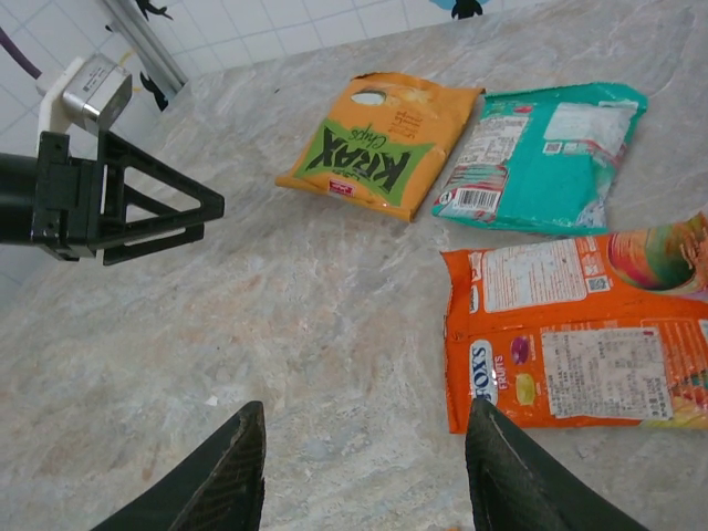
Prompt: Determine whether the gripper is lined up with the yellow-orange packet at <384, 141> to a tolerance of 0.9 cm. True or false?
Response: False.

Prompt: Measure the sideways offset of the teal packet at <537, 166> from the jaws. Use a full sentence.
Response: Measured left/right from the fingertips, the teal packet at <537, 166> sits 13.2 cm right.

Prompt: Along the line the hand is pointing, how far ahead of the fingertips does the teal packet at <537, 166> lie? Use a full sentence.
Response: The approach-axis offset between the TCP and the teal packet at <537, 166> is 26.2 cm.

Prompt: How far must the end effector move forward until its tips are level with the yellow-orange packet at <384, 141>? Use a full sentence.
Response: Along the tool axis, the yellow-orange packet at <384, 141> sits beyond the tool tip by 36.7 cm.

